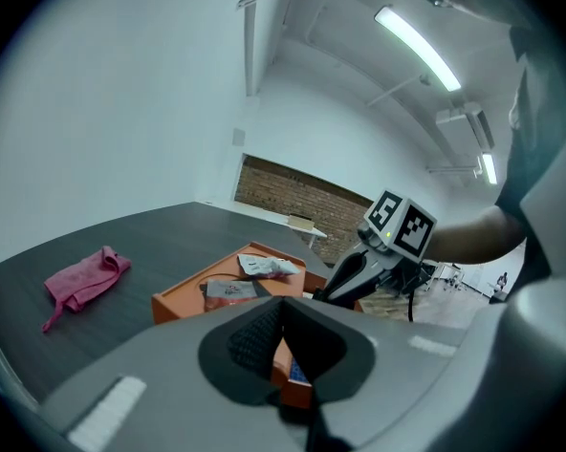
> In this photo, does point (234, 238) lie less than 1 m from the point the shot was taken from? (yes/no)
Yes
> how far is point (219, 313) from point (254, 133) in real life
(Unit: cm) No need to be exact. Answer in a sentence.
The distance of point (254, 133) from point (219, 313) is about 194 cm.
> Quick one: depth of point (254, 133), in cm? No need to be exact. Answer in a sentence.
Point (254, 133) is at a depth of 157 cm.
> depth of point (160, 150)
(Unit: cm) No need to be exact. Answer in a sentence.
Measured from the camera, point (160, 150) is 46 cm away.
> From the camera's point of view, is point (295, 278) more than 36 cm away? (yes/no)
No
